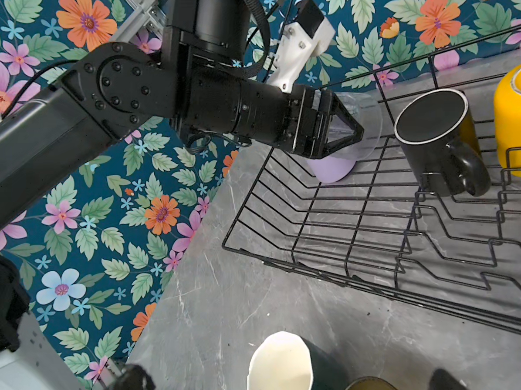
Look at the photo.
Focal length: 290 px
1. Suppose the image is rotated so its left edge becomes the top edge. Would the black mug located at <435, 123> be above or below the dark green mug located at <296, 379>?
below
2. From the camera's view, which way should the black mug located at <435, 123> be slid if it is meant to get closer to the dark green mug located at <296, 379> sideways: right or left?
left
